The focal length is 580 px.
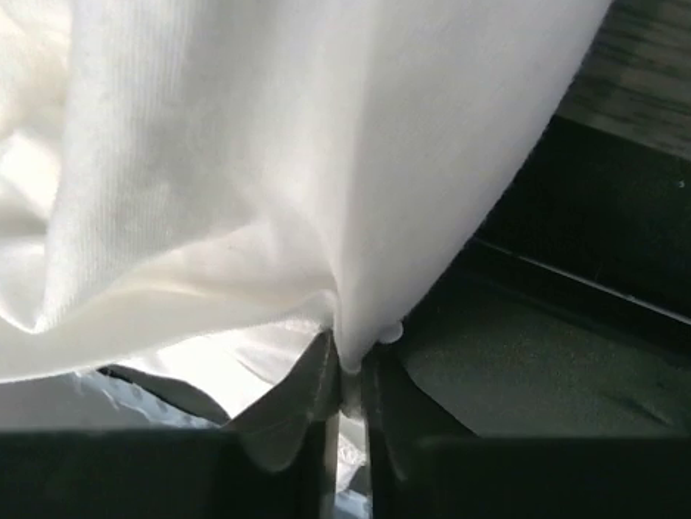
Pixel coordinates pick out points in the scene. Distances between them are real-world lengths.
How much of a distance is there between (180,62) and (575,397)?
110 millimetres

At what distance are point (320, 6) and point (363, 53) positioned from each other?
0.011 m

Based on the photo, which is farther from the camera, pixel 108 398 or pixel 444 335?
pixel 108 398

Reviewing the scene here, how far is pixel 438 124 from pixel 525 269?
0.040 meters

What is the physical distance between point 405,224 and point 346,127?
0.022 meters

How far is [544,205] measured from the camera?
110mm

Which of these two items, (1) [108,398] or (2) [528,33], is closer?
(2) [528,33]

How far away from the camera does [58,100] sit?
0.418ft

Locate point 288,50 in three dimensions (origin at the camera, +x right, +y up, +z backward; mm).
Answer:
(-10, 37, -103)

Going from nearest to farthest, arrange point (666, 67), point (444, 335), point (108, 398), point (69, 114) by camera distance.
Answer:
point (666, 67) → point (69, 114) → point (444, 335) → point (108, 398)

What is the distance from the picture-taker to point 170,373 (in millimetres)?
176

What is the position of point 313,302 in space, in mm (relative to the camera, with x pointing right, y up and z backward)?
(-7, -10, -134)

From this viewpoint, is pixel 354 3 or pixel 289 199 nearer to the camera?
pixel 354 3

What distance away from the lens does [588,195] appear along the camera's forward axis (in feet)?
0.345

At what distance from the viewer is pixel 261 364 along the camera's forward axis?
157 mm

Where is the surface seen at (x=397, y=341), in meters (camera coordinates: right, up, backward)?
(0.013, -0.021, -0.145)

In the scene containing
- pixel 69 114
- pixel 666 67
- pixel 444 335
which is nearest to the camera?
pixel 666 67

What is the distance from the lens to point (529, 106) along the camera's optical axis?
95 mm

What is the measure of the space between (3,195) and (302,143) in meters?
0.087

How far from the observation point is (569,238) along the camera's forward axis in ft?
0.369

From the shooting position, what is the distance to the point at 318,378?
107 mm

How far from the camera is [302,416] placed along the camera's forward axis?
3.47 inches

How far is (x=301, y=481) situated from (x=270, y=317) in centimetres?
7.3
